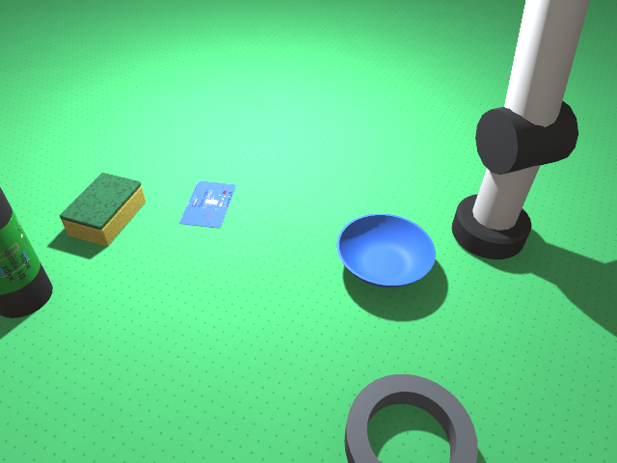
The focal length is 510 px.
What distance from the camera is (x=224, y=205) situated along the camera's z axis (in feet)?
2.18

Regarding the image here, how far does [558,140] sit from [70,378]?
0.53 metres

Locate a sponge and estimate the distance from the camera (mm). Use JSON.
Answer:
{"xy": [103, 208], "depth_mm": 607}

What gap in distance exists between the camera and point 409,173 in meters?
0.72

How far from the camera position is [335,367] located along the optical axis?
0.50 meters

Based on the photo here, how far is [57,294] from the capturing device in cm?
55.8

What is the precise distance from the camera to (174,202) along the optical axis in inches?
26.37

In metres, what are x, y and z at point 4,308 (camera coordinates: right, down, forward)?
(-0.314, 0.079, 0.523)

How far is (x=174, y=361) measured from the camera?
1.651 feet

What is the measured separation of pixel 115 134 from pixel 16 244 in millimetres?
329

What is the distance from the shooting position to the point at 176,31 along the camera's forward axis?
103.8 centimetres

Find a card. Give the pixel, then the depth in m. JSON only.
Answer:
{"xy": [208, 204], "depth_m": 0.666}

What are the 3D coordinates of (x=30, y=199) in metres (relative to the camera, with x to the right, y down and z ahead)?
(-0.367, -0.043, 0.668)

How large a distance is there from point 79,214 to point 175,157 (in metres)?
0.18

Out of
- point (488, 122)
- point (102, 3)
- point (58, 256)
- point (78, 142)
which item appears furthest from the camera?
point (102, 3)

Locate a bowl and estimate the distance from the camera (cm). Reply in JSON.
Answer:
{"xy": [386, 250], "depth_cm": 61.1}

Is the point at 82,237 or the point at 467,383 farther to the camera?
the point at 82,237

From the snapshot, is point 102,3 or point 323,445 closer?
point 323,445

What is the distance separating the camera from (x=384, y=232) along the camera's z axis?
619 millimetres

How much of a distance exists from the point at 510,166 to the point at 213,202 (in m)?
0.37
